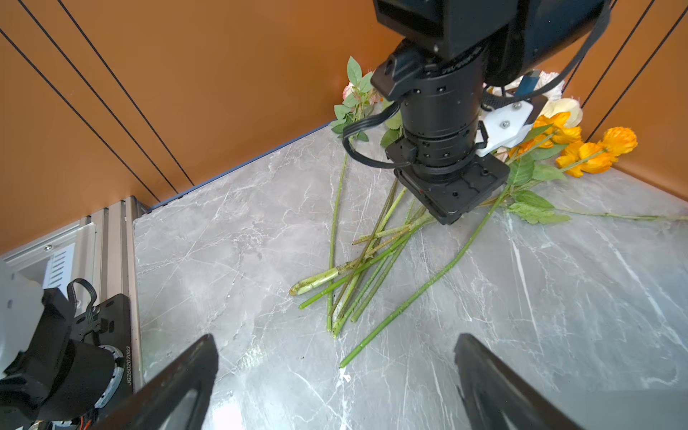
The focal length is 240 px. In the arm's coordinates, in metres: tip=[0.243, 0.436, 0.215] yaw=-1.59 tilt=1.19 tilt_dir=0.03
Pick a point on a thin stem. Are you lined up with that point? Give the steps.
Thin stem: at (395, 314)
Going straight down, the gripper lands at: (356, 400)
Offset right in the picture ≈ 0.052 m
Offset up in the picture ≈ 0.075 m
Picture right, in the arm's axes = (cos(yaw), sin(yaw)) = (cos(-1.59), sin(-1.59)) = (-0.019, -1.000)
Picture up, in the arm's axes = (-sin(yaw), cos(yaw)) = (1.000, -0.019)
Move = offset right * picture right + offset up * picture up = 0.052 * (-0.019, -1.000) + 0.075 * (1.000, -0.019) = (0.074, -0.053) m
Target = tip + move = (0.243, 0.436) + (0.074, -0.053) = (0.317, 0.383) m
Distance to move = sqrt(0.074^2 + (-0.053)^2) = 0.091 m
Lined up (within 0.02 m)? 0.091 >= 0.02, so no
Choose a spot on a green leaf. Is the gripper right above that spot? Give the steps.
Green leaf: at (524, 196)
Going straight down, the gripper lands at: (356, 400)
Offset right in the picture ≈ 0.255 m
Offset up in the picture ≈ 0.212 m
Picture right, in the arm's axes = (cos(yaw), sin(yaw)) = (cos(-1.59), sin(-1.59)) = (-0.019, -1.000)
Picture up, in the arm's axes = (-sin(yaw), cos(yaw)) = (1.000, -0.019)
Move = offset right * picture right + offset up * picture up = 0.255 * (-0.019, -1.000) + 0.212 * (1.000, -0.019) = (0.207, -0.259) m
Target = tip + move = (0.243, 0.436) + (0.207, -0.259) = (0.450, 0.177) m
Distance to move = sqrt(0.207^2 + (-0.259)^2) = 0.332 m
Lined up (within 0.02 m)? 0.332 >= 0.02, so no
